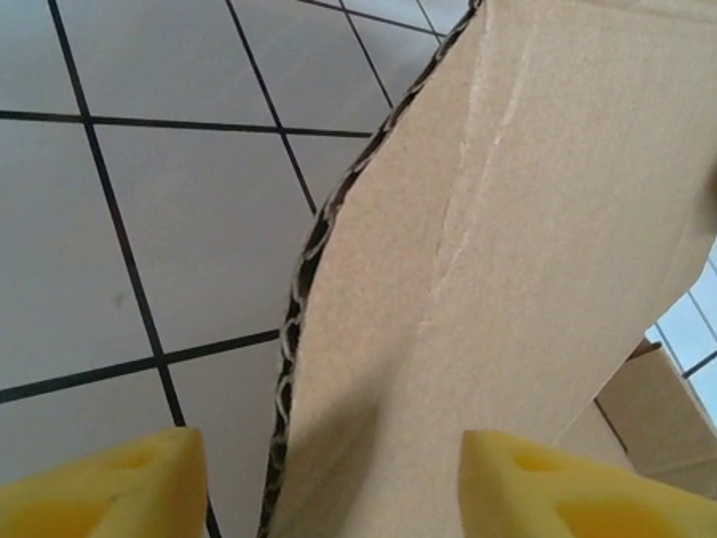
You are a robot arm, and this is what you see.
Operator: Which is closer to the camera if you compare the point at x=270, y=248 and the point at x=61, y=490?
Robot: point at x=61, y=490
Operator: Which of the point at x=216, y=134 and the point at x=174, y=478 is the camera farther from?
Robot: point at x=216, y=134
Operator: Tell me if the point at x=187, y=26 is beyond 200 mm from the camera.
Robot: Yes
